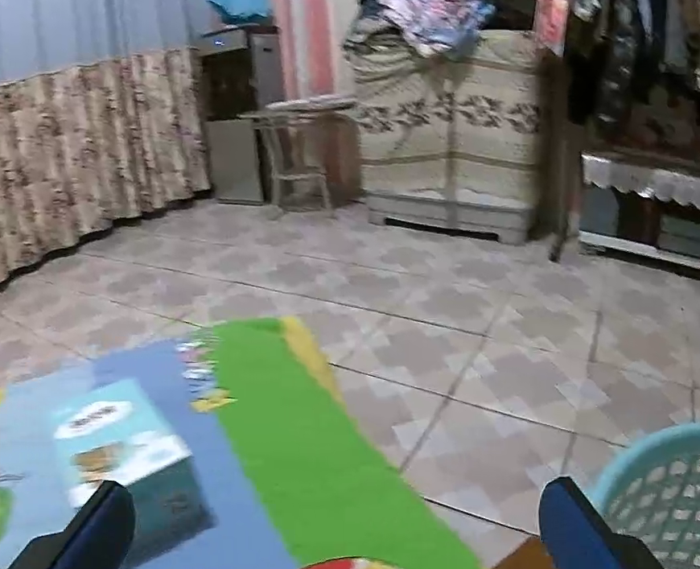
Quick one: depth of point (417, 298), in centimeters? Close to 157.1 centimeters.
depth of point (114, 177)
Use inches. Point (114, 177) sits about 96.2 inches away.
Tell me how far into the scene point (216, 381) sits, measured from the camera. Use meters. 0.373 meters, roughly.
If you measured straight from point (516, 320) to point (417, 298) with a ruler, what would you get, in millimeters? Around 327 millimeters.
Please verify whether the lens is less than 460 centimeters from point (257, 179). yes
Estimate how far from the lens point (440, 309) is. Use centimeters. Looks like 148.6 centimeters.
